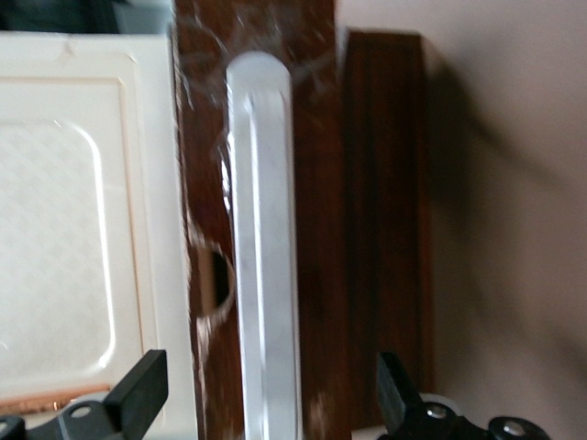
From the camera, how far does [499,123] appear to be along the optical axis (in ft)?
0.75

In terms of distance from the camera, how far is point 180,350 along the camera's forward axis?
300 mm

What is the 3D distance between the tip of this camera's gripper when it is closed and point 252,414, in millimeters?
37

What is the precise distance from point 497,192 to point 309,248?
14.1 centimetres

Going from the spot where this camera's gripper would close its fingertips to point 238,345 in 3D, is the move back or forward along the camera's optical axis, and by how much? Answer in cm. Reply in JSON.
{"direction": "forward", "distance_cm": 2.0}

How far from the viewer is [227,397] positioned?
0.19 meters

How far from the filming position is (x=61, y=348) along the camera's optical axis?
11.32 inches

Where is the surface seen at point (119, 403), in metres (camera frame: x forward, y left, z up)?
(0.109, 0.054, -0.055)

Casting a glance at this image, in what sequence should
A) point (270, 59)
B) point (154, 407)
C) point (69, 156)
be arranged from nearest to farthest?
point (154, 407) → point (270, 59) → point (69, 156)

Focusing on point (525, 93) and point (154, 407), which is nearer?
point (154, 407)

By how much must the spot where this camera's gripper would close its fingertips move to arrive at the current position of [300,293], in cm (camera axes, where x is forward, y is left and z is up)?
(1.9, -1.4, 1.7)

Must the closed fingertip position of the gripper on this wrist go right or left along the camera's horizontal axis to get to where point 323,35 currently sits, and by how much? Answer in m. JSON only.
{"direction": "right", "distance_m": 0.025}

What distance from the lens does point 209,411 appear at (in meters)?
0.19

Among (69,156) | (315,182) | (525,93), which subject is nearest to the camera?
(315,182)

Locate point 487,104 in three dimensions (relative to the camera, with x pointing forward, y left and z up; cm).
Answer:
(23.7, -12.8, 8.1)

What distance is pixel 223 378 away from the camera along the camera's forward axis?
185 millimetres

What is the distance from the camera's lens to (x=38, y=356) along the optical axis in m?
0.28

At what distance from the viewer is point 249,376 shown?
162mm

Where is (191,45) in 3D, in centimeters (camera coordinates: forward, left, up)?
(16.6, 4.9, 8.4)

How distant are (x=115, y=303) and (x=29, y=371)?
84 mm

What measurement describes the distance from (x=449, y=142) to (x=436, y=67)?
0.07 meters

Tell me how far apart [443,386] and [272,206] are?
26.2 cm

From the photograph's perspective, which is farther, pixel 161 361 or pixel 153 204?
pixel 153 204

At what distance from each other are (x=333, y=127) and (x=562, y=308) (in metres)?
0.16

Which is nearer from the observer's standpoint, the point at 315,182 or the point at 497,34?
the point at 315,182

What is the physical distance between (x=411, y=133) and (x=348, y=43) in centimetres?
9.2

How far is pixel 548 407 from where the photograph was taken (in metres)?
0.21
